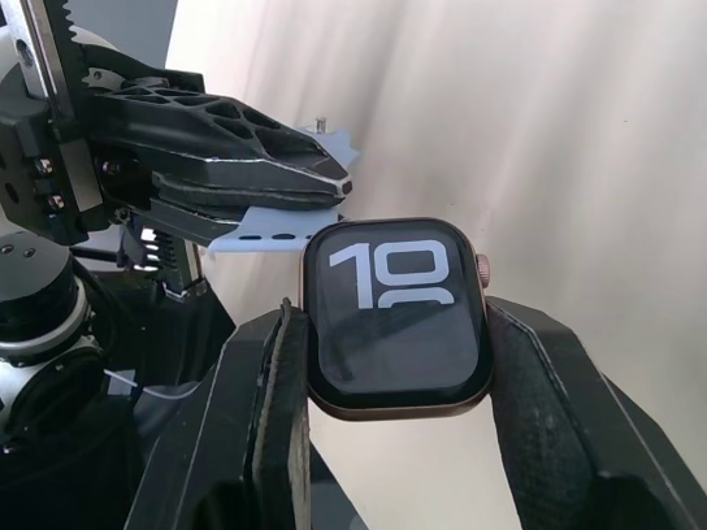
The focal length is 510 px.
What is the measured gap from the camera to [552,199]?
0.504ft

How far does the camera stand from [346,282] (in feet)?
0.324

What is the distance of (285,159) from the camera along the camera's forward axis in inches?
4.47

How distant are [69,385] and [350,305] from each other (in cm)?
26.8

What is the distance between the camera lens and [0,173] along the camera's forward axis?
0.131 m

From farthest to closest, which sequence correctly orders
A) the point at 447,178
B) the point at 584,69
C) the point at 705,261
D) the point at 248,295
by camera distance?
the point at 248,295, the point at 447,178, the point at 584,69, the point at 705,261

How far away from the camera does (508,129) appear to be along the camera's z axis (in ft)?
0.565

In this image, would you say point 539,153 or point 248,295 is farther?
point 248,295

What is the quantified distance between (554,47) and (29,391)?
30.5cm

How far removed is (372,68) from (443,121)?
0.070m

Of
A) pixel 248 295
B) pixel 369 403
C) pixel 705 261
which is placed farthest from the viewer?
pixel 248 295

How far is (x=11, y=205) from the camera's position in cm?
13.6

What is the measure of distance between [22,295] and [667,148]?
264 mm

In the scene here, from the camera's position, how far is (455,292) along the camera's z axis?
0.096m

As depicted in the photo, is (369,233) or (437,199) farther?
(437,199)

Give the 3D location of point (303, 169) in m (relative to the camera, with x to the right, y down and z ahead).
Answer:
(-0.011, -0.021, 0.110)

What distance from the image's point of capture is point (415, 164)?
21.3 centimetres

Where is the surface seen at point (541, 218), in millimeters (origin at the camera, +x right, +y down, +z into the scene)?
(56, -14, 156)

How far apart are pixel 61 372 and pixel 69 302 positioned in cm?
4.8

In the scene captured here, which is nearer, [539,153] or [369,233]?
[369,233]

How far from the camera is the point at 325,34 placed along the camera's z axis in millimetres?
298

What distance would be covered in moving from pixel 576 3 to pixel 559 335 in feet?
0.405

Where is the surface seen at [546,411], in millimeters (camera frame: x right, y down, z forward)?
(26, 20, 70)
